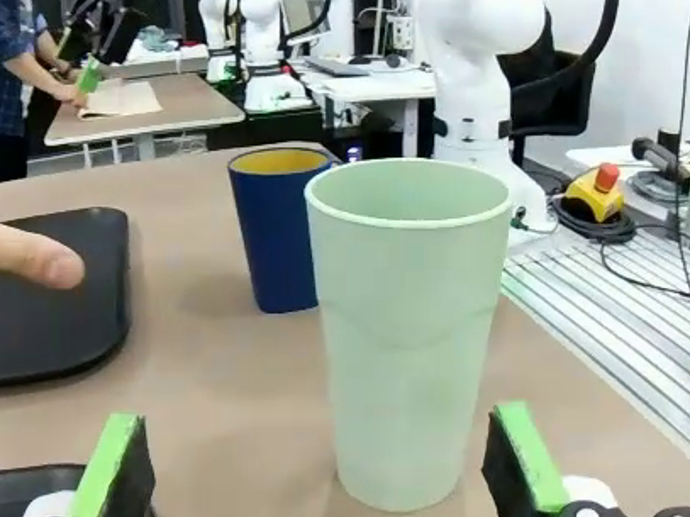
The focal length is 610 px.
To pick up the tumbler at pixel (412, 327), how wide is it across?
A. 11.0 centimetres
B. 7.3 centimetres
B
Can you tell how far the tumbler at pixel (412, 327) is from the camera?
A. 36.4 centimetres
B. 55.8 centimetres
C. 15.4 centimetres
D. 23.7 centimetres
D
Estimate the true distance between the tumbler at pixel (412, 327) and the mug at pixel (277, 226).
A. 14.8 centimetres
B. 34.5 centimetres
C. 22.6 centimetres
C
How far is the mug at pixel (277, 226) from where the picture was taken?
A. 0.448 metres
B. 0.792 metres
A
